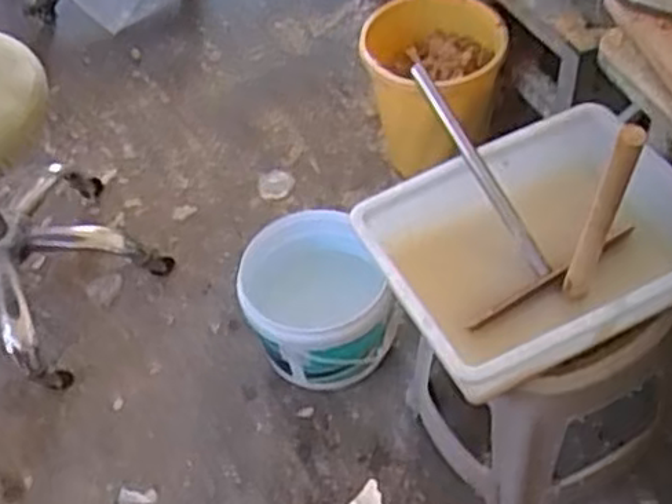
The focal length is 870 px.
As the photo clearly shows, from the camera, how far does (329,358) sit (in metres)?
1.253

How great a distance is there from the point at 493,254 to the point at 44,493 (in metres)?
0.773

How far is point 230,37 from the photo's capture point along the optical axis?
6.304ft

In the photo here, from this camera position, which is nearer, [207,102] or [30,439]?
[30,439]

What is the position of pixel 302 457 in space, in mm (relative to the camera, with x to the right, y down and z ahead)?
(-50, 305, 1297)

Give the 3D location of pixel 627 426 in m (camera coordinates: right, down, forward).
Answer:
(0.409, 0.245, 1.218)

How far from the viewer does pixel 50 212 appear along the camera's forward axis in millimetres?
1657

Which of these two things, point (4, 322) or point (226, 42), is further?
point (226, 42)

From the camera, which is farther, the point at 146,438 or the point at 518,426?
the point at 146,438

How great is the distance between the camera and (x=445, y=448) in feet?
3.936

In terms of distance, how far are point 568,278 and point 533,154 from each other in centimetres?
16.6

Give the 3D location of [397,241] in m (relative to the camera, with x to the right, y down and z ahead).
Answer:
(0.074, -0.012, 1.053)

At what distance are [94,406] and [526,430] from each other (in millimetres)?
709

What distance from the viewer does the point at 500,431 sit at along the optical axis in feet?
3.434

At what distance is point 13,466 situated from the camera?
1344mm

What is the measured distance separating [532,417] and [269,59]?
1.077 meters

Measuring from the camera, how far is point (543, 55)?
1.399 m

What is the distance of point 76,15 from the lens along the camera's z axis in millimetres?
2005

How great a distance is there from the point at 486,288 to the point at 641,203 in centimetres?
20.1

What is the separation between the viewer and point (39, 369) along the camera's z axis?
4.577ft

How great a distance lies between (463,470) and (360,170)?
651 millimetres

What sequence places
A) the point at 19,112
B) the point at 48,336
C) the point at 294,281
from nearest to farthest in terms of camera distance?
1. the point at 19,112
2. the point at 294,281
3. the point at 48,336

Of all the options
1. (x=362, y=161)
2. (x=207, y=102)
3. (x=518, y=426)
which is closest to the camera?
(x=518, y=426)
